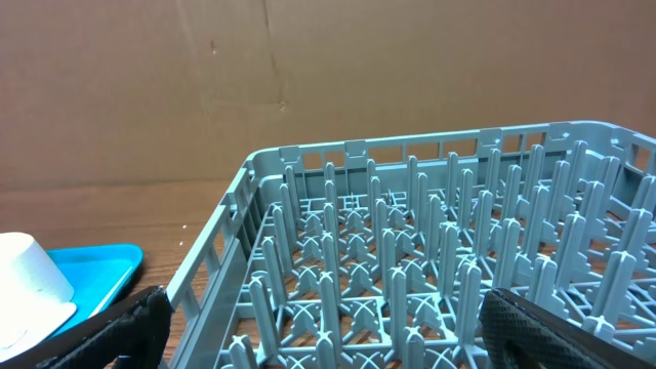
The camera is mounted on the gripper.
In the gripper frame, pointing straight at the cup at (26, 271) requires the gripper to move down.
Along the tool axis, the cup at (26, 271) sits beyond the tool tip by 189 millimeters.
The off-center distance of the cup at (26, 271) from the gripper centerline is 300 millimeters to the left.
